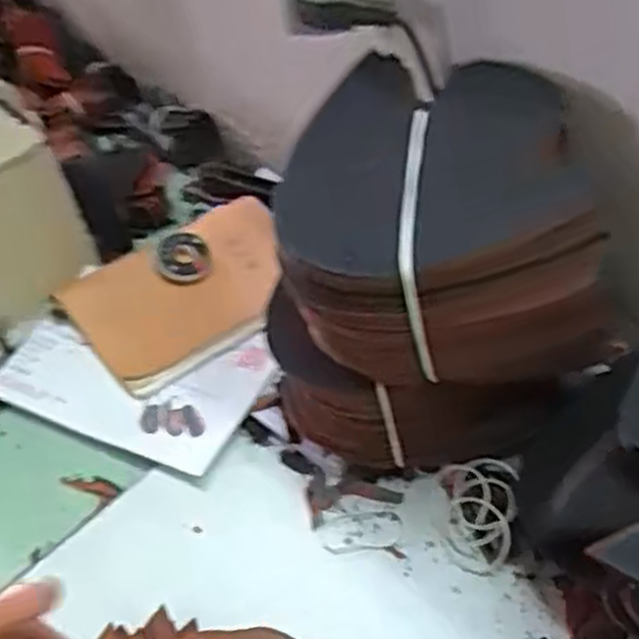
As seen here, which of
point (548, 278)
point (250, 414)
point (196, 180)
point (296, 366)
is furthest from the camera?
point (196, 180)

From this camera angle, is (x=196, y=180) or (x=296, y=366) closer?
(x=296, y=366)

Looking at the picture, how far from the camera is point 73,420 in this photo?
67.4 cm

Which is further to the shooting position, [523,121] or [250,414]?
[250,414]

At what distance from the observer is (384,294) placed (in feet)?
1.562

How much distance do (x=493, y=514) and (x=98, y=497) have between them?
0.301 metres

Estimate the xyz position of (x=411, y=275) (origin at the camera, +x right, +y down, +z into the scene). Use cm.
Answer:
(5.3, -2.2, 47.3)

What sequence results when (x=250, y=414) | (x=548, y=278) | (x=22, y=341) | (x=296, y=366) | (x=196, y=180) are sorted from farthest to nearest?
(x=196, y=180) > (x=22, y=341) > (x=250, y=414) > (x=296, y=366) > (x=548, y=278)

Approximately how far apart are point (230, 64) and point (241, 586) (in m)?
0.700

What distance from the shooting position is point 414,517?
0.594 meters

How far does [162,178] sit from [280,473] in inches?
12.89

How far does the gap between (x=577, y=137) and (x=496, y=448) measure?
0.227 meters

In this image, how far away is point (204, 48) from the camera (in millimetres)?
1058

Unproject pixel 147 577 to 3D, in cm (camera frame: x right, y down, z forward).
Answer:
(-12.5, 18.7, 58.5)

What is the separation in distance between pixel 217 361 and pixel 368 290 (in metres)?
0.252

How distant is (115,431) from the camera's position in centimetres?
66.0

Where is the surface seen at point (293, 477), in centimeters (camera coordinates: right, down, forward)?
(-2.0, 12.3, 62.6)

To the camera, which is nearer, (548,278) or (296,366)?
(548,278)

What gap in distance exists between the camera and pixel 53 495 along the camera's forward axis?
0.642 m

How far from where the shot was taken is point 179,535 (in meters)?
0.604

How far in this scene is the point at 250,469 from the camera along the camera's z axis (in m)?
0.635

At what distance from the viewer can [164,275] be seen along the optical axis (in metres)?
0.745

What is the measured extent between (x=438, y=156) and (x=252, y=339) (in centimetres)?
26.5
